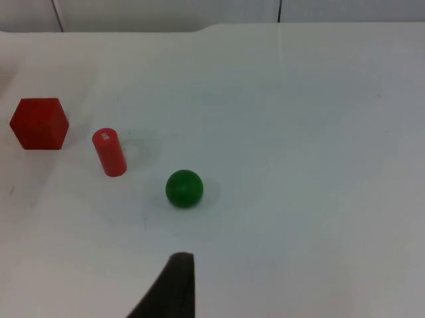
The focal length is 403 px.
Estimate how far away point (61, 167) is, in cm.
52.1
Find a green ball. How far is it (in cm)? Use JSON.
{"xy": [184, 189], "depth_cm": 45.3}
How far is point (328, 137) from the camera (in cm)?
54.4
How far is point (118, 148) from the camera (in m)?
0.480
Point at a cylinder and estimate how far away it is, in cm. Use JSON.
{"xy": [109, 151], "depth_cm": 47.3}
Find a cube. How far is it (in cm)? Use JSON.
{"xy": [40, 123], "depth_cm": 50.6}
